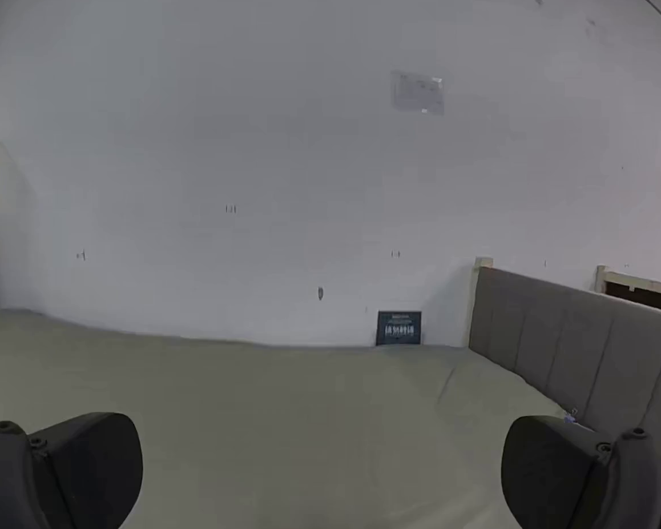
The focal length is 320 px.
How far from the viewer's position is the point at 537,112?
3.864 feet

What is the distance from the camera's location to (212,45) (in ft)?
3.342

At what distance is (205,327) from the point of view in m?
1.130

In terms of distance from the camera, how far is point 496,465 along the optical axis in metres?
0.470

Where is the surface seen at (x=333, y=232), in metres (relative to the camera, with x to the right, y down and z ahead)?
(0.009, -0.115, 1.148)

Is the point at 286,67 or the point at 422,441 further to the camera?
the point at 286,67

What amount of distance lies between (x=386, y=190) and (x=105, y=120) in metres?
1.152

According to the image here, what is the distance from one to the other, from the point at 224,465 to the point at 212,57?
4.241 feet

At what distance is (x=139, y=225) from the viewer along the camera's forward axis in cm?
106.9

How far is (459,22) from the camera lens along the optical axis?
3.578 feet

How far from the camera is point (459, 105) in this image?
3.745 ft

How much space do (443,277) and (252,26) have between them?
1242 mm

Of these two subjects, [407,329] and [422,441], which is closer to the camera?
[422,441]

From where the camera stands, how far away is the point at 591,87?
3.906ft

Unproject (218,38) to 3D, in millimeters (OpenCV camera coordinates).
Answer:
(-436, -879, 1016)

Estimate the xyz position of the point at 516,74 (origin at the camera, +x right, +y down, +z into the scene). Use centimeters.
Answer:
(84.3, -85.2, 114.6)

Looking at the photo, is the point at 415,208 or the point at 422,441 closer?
the point at 422,441

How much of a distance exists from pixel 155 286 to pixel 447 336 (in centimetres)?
115.2

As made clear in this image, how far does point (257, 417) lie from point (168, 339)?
589 mm

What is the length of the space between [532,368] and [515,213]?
718 mm

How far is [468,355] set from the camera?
1030mm
